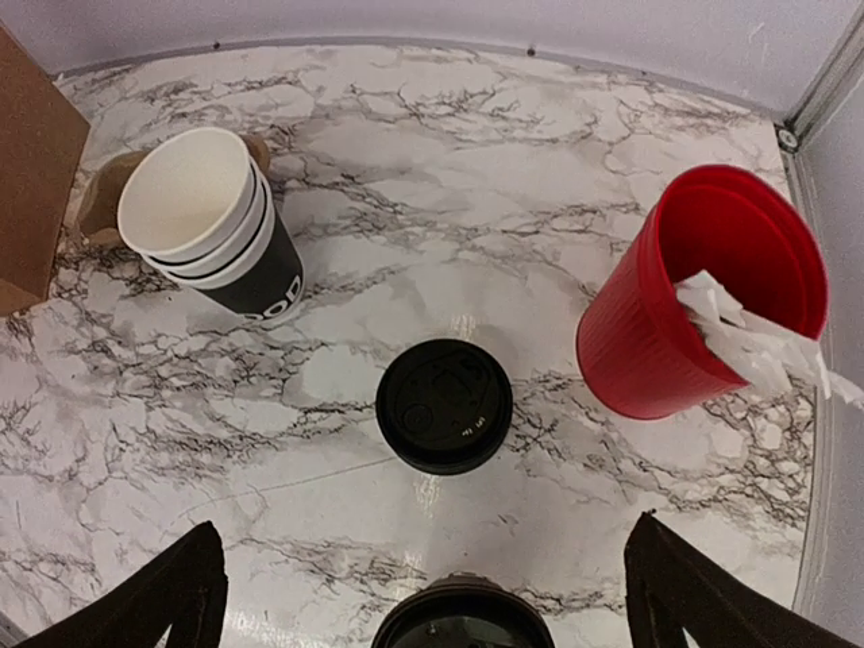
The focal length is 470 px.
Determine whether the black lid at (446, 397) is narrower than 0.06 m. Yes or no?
no
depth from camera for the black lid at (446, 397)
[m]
roughly 0.287 m
